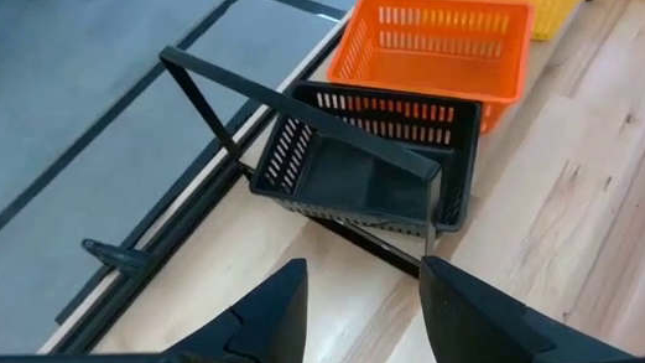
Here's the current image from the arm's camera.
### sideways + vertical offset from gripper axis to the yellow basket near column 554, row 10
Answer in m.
To center the yellow basket near column 554, row 10 on the tool axis, the gripper moves 0.210 m to the right and 0.102 m up.

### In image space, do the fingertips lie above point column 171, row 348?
Yes.

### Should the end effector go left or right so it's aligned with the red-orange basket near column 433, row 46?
Right, as far as I can tell.

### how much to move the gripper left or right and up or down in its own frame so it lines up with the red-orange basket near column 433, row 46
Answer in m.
Move 0.097 m to the right and 0.069 m up.

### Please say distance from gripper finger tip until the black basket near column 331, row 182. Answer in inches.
10.3 in.

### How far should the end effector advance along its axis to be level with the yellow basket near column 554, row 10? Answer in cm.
33.1 cm from the fingertips.

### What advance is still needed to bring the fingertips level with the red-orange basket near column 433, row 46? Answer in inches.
13.2 in along the approach axis.

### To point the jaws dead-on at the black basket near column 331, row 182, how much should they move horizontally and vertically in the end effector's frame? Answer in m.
In the end effector's frame, pointing the fingers straight at the black basket near column 331, row 182 calls for a shift of 0.006 m to the left and 0.050 m down.

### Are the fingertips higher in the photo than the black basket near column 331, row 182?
No.

